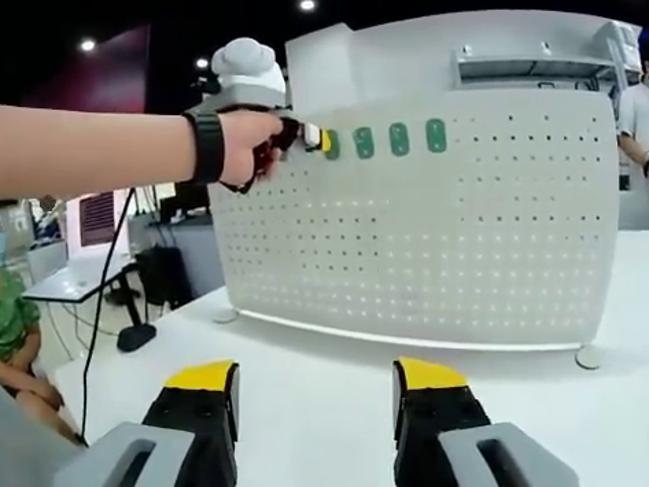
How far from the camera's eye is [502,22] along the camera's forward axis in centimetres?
176.5

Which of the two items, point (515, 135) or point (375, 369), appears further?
point (375, 369)

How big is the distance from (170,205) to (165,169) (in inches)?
114.08

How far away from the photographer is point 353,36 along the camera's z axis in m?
2.433

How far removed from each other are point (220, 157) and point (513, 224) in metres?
0.350

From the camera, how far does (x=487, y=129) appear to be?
12.00 inches

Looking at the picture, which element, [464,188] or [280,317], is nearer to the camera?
[464,188]

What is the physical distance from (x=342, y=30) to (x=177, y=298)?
305.1cm

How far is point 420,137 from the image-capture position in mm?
350

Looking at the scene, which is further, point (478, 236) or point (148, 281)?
point (148, 281)

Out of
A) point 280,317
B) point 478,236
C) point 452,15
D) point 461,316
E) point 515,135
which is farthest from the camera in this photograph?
point 452,15

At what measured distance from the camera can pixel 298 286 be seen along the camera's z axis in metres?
0.515

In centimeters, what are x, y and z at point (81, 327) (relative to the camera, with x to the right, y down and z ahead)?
(-236.0, 86.7, 201.3)

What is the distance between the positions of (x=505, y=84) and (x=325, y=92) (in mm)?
1750

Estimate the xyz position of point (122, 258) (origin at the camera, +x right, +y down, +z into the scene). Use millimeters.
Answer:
(-580, 52, 692)

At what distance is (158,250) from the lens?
2387 millimetres

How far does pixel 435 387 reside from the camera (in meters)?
0.084

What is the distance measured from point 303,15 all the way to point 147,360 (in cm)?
346.9

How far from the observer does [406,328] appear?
1.432ft

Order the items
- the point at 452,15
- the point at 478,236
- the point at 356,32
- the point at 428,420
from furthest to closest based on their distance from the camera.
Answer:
the point at 356,32
the point at 452,15
the point at 478,236
the point at 428,420

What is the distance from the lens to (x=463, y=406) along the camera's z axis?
71mm

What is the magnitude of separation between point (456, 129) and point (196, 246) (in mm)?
2400

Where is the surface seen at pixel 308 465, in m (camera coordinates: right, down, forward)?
(-0.015, 0.232, 0.237)
